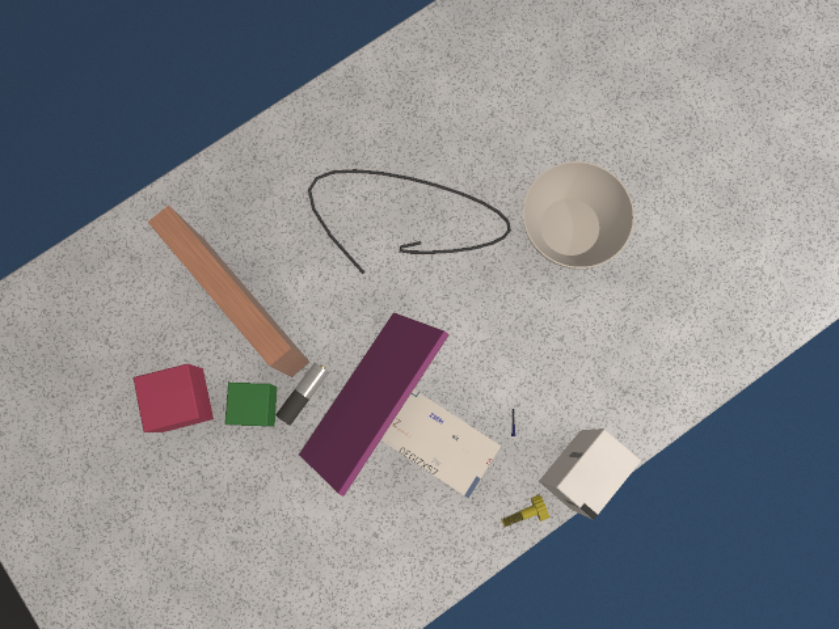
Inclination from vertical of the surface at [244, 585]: 90°
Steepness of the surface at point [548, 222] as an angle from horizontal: 1°
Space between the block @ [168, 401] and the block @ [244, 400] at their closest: 2.1 cm
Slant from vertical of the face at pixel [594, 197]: 37°
